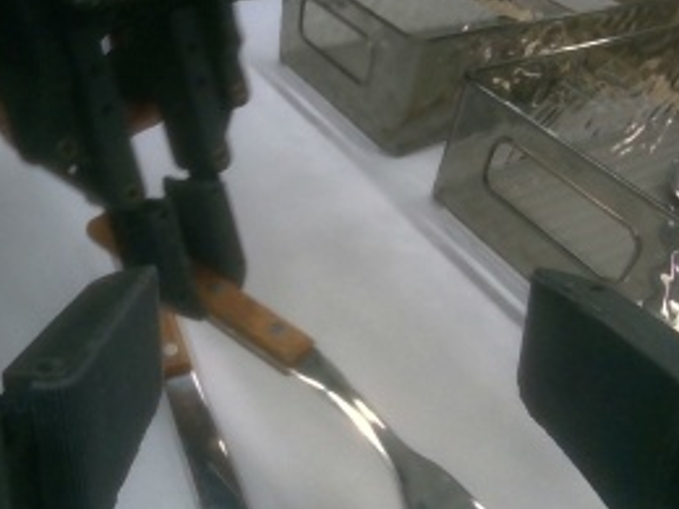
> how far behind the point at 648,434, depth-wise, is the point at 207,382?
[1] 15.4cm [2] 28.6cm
1
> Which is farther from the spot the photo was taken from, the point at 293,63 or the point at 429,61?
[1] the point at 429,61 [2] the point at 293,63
2
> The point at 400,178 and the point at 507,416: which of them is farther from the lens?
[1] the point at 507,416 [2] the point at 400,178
2
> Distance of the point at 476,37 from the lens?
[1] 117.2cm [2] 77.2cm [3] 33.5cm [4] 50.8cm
3
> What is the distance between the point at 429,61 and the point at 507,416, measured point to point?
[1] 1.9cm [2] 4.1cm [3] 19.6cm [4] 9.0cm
3
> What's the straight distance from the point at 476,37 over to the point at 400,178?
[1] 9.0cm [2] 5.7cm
1
